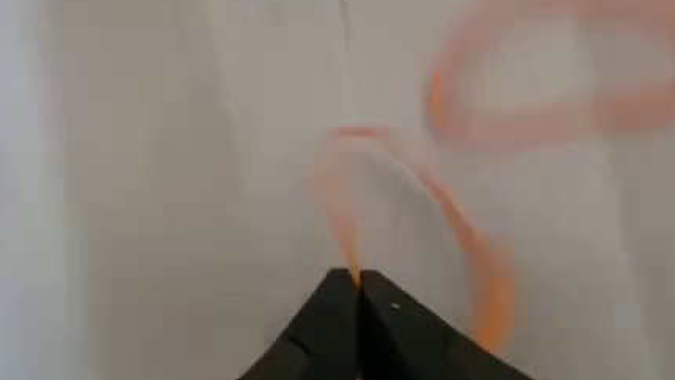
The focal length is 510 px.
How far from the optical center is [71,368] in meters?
0.128

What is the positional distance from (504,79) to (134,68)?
0.099 m

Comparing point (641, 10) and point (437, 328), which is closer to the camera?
point (437, 328)

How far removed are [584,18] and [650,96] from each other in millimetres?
27

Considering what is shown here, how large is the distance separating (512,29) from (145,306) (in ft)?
0.398

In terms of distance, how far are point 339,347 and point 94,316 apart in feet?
0.290

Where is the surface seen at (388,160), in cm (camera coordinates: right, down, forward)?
(1.3, -0.8, 13.4)

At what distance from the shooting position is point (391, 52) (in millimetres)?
137

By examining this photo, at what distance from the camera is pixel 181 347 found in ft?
0.424

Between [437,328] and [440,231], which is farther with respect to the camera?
[440,231]

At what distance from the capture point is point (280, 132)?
0.443 ft

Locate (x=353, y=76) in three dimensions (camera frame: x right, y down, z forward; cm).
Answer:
(0.4, -3.0, 13.7)

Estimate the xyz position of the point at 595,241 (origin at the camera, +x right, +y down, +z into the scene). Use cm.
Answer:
(6.6, 1.3, 13.3)

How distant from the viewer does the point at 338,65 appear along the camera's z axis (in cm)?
13.7

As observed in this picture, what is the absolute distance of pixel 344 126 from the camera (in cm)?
13.5

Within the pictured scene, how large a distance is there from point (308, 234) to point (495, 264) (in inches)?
1.91

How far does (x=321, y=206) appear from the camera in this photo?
133mm

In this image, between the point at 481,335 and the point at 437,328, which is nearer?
the point at 437,328

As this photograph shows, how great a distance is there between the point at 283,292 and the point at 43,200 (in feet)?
0.227

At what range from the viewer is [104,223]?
132mm

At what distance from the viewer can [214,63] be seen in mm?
137
